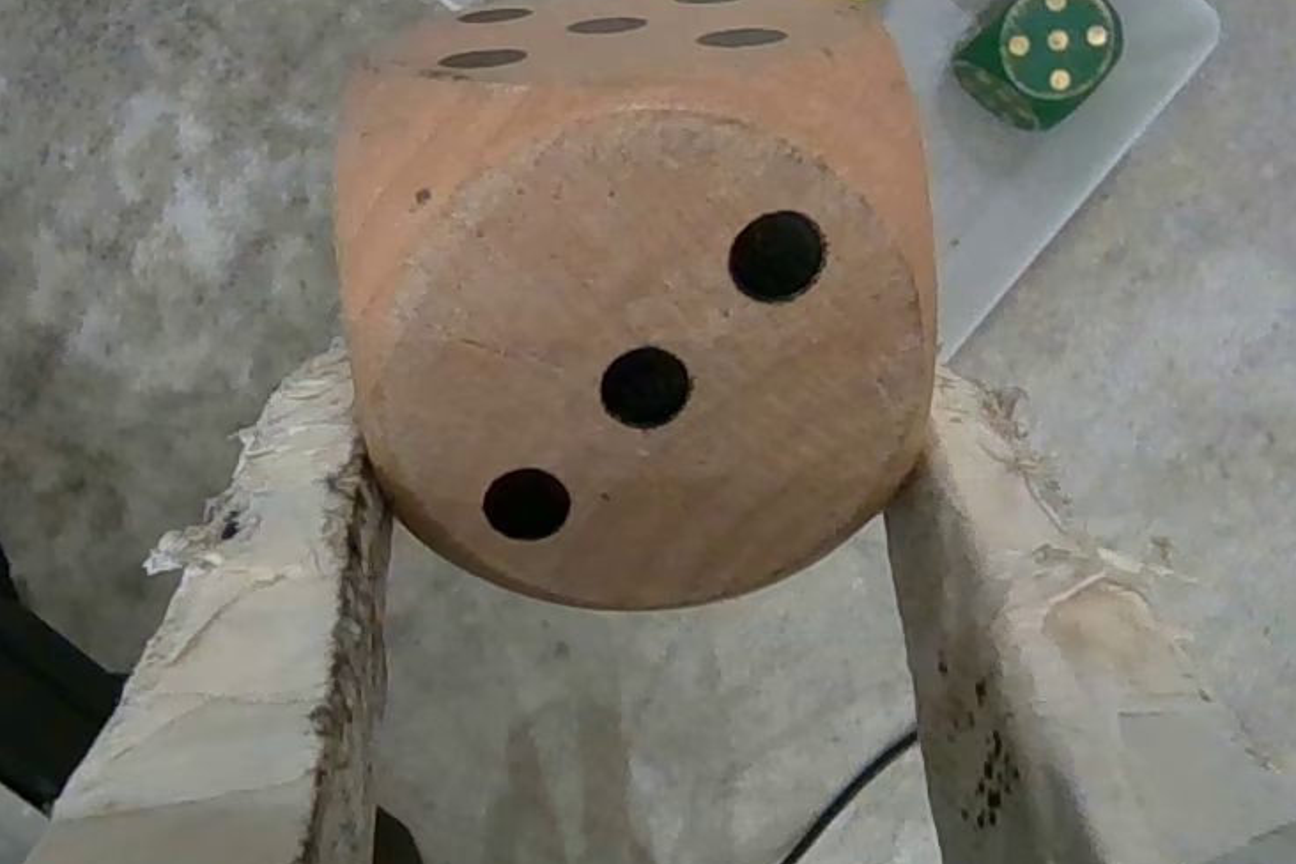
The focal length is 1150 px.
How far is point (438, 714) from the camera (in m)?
0.58
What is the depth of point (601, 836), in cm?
58.8
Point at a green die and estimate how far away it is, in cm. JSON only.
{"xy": [1036, 54], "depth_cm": 45.4}
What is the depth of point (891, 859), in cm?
58.1
